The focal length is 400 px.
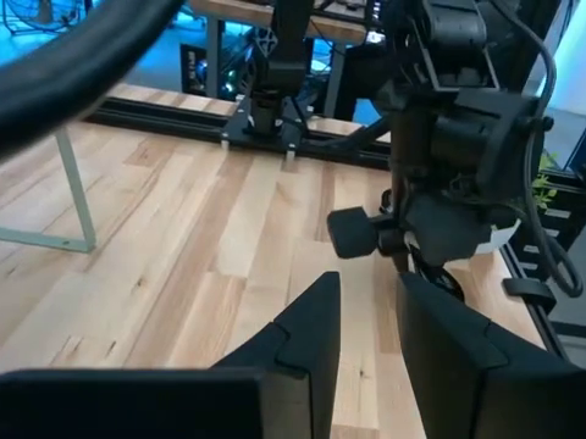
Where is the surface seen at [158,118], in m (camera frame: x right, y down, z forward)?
(-0.221, -0.167, 0.681)

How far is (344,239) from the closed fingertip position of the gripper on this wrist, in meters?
0.275

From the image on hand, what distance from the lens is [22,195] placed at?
1.644ft

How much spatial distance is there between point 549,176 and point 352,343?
1.740ft

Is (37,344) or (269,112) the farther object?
(269,112)

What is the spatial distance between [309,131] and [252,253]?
12.38 inches

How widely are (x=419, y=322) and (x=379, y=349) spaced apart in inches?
12.01

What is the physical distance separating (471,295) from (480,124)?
0.240 m

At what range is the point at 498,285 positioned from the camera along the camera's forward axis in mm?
452

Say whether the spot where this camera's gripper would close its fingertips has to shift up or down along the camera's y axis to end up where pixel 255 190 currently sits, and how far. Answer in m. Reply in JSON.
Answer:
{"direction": "up", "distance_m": 0.060}

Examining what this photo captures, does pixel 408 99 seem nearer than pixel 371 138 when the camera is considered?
Yes

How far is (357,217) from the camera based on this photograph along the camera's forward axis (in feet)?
1.292

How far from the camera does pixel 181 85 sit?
104.20 inches

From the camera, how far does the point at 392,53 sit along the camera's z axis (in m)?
0.310

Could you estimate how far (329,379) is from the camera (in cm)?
7.7

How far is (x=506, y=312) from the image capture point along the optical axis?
41.8cm

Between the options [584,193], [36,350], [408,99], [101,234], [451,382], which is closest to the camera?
[451,382]

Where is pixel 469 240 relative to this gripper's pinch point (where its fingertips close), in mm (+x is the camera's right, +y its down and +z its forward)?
(125, -2, 208)

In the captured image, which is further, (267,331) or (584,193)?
(584,193)

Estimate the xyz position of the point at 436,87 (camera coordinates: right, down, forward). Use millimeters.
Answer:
(108, -99, 287)

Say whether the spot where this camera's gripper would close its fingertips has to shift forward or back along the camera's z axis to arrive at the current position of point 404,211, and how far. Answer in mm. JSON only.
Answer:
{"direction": "forward", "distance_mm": 243}

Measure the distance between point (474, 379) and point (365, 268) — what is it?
402mm

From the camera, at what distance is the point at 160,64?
3.264 metres

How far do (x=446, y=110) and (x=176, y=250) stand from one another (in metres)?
0.313

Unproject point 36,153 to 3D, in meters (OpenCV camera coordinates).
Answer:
(-0.352, -0.092, 0.582)

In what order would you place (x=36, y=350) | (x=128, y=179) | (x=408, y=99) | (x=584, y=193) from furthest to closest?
(x=584, y=193)
(x=128, y=179)
(x=36, y=350)
(x=408, y=99)

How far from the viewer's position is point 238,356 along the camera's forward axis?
0.209 feet
